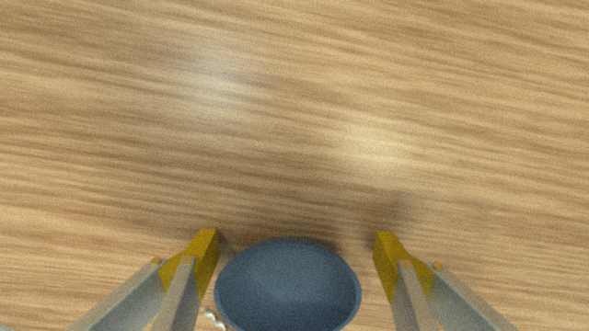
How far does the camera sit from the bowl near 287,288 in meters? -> 0.159 m.
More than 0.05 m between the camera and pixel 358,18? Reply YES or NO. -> YES.
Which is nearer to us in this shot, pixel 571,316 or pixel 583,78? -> Pixel 583,78.
